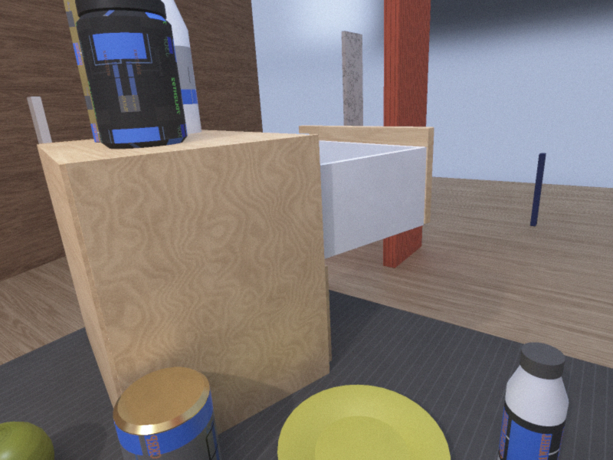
distance from the jar at pixel 132,72 to the bottle at pixel 535,405	43.6 cm
3D dist the spot at pixel 198,433 to the spot at pixel 290,235	19.7 cm
distance camera to the spot at pixel 267,308	41.0 cm
the bottle at pixel 535,405 depth (from camera)	30.3 cm
real distance the spot at pixel 267,308 to the spot at pixel 387,151	30.3 cm
true distance the spot at pixel 549,446 to the spot at pixel 259,389	27.3 cm
camera depth of the jar at pixel 132,72	34.6 cm
